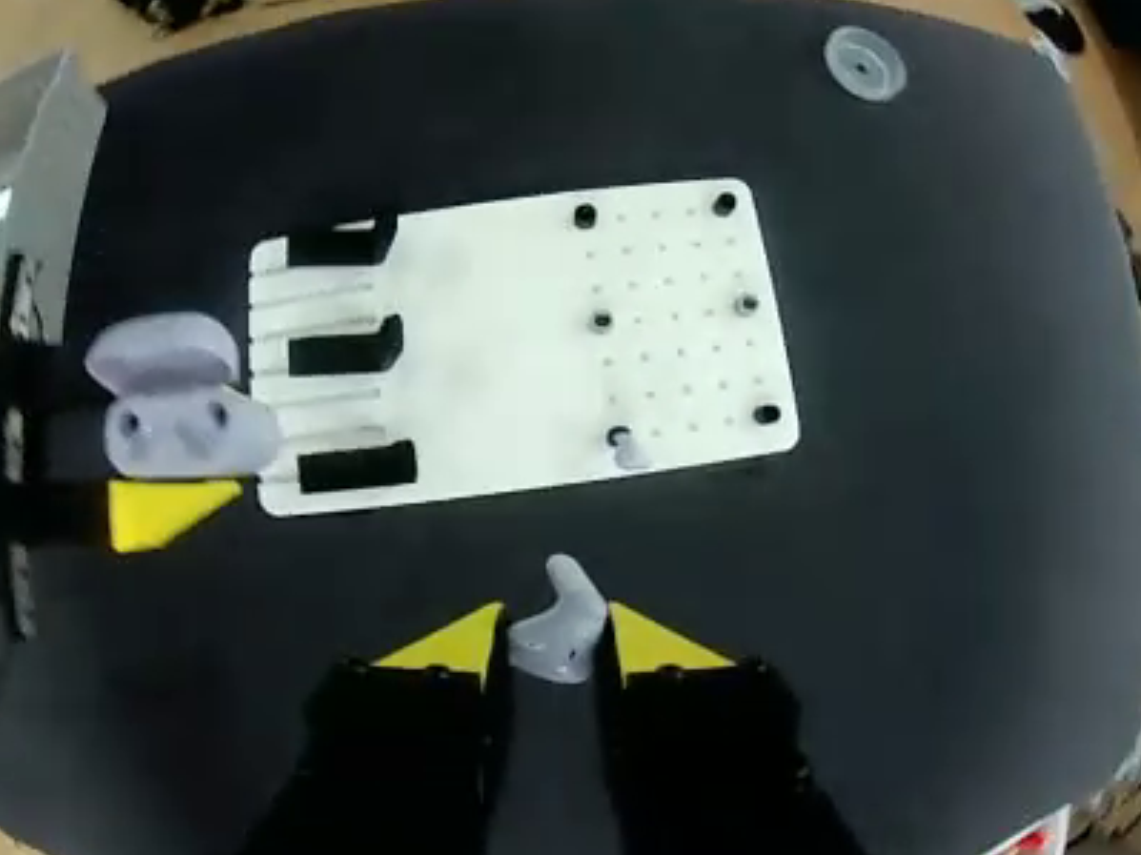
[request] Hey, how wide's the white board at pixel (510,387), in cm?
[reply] about 15.8 cm
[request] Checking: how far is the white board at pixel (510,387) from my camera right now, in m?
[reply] about 0.312 m
